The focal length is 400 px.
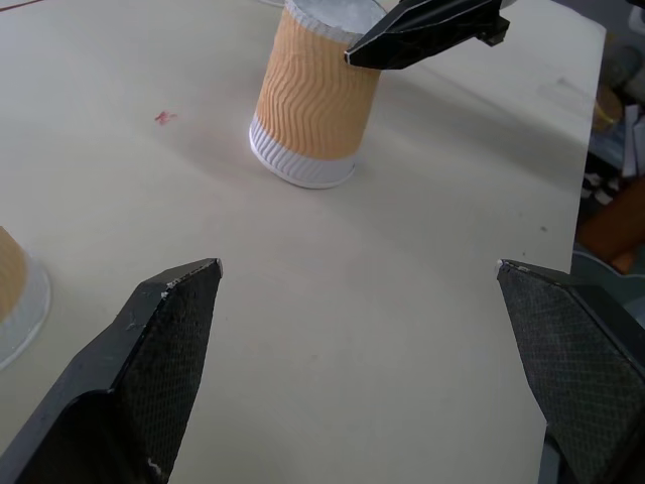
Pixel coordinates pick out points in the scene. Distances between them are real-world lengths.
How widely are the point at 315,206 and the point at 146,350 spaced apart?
172 mm

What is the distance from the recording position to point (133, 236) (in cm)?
18.8

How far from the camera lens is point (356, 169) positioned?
25.5 cm

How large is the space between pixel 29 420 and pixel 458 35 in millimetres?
214

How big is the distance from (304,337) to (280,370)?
19 mm

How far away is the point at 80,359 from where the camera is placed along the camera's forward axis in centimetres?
6.1

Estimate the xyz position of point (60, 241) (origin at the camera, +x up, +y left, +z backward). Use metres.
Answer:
(0.001, 0.118, -0.178)

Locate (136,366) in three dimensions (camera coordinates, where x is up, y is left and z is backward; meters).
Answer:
(-0.019, 0.028, -0.060)

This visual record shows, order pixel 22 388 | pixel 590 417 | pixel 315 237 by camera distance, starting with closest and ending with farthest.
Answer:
1. pixel 590 417
2. pixel 22 388
3. pixel 315 237

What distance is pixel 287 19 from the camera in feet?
0.605

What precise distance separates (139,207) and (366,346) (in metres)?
0.130

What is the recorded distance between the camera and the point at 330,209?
23.1 cm

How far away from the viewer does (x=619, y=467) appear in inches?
2.46

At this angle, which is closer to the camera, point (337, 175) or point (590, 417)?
point (590, 417)

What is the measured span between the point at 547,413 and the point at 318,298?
0.125 m

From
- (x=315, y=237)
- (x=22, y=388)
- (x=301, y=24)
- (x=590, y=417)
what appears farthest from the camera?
(x=315, y=237)

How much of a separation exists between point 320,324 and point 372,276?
0.134 ft

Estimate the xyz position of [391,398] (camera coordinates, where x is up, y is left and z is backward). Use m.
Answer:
(-0.069, -0.030, -0.176)

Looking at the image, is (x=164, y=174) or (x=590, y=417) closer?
(x=590, y=417)

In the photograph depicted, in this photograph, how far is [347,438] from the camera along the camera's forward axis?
0.530 feet

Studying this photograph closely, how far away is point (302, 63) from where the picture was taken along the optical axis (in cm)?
18.8

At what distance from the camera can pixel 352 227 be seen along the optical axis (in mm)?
227
